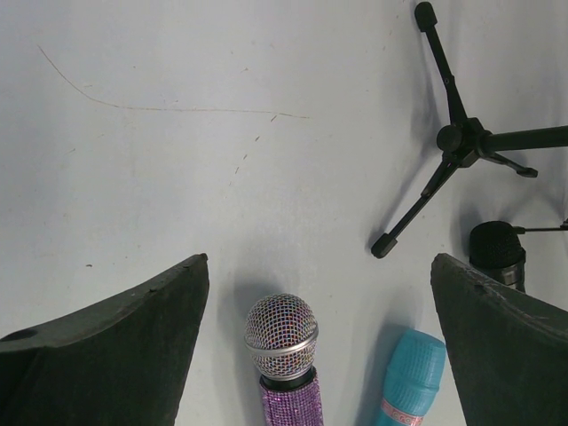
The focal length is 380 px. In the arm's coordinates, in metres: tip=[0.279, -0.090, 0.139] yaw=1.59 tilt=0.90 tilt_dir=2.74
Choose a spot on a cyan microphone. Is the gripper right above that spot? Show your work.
Cyan microphone: at (418, 359)
Where the gripper would land: (234, 229)
Gap right in the image ≈ 0.142 m
Gap up in the image ≈ -0.112 m
Image right, in the arm's axes = (cos(yaw), sin(yaw)) = (cos(1.59), sin(1.59)) = (-0.019, 1.000)
Image up, in the arm's axes = (-sin(yaw), cos(yaw)) = (-1.000, -0.019)
Move = gap right · image right + gap up · image up = 0.142 · (-0.019, 1.000) + (-0.112) · (-1.000, -0.019) = (0.109, 0.144) m
Goal = tip + move = (0.279, -0.090) + (0.109, 0.144) = (0.388, 0.054) m
Length of the move = √(0.109² + 0.144²) = 0.181 m
Lined up (within 0.02 m)? 0.181 ≥ 0.02, so no
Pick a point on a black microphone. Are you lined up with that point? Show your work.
Black microphone: at (496, 252)
Where the gripper would land: (234, 229)
Gap right in the image ≈ 0.228 m
Gap up in the image ≈ -0.029 m
Image right, in the arm's axes = (cos(yaw), sin(yaw)) = (cos(1.59), sin(1.59)) = (-0.019, 1.000)
Image up, in the arm's axes = (-sin(yaw), cos(yaw)) = (-1.000, -0.019)
Move = gap right · image right + gap up · image up = 0.228 · (-0.019, 1.000) + (-0.029) · (-1.000, -0.019) = (0.025, 0.229) m
Goal = tip + move = (0.279, -0.090) + (0.025, 0.229) = (0.304, 0.139) m
Length of the move = √(0.025² + 0.229²) = 0.230 m
Lined up (within 0.02 m)? 0.230 ≥ 0.02, so no
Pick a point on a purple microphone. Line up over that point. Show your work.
Purple microphone: at (282, 326)
Where the gripper would land: (234, 229)
Gap right in the image ≈ 0.020 m
Gap up in the image ≈ -0.058 m
Image right, in the arm's axes = (cos(yaw), sin(yaw)) = (cos(1.59), sin(1.59)) = (-0.019, 1.000)
Image up, in the arm's axes = (-sin(yaw), cos(yaw)) = (-1.000, -0.019)
Move = gap right · image right + gap up · image up = 0.020 · (-0.019, 1.000) + (-0.058) · (-1.000, -0.019) = (0.058, 0.021) m
Goal = tip + move = (0.279, -0.090) + (0.058, 0.021) = (0.337, -0.069) m
Length of the move = √(0.058² + 0.021²) = 0.062 m
Lined up already (within 0.02 m)? 0.062 ≥ 0.02, so no
